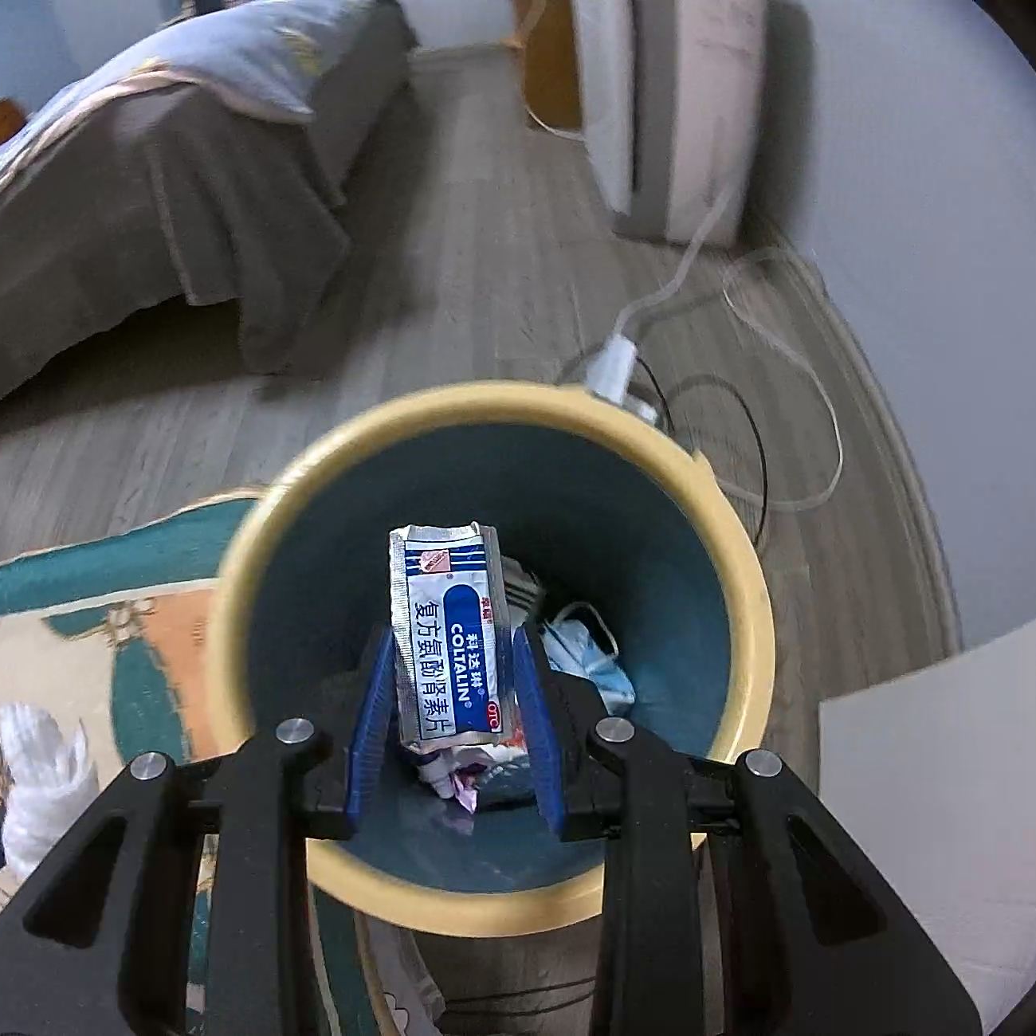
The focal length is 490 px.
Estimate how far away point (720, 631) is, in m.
0.197
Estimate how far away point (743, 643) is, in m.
0.177
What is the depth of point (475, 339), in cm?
64.1
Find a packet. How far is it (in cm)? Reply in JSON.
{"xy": [450, 630], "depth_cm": 11.7}
